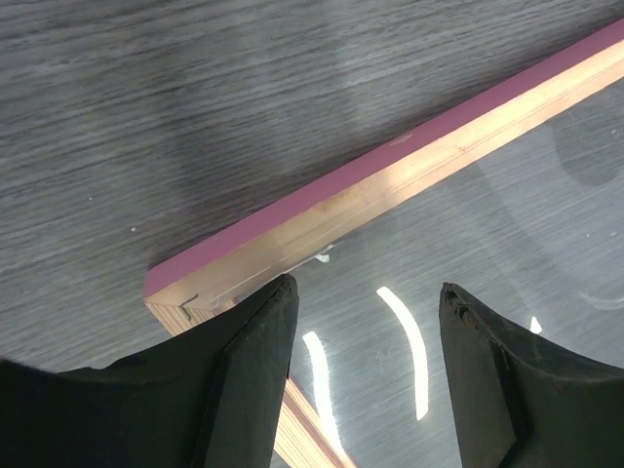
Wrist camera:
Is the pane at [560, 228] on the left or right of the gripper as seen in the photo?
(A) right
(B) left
(A) right
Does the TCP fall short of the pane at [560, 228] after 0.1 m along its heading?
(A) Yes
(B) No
(B) No
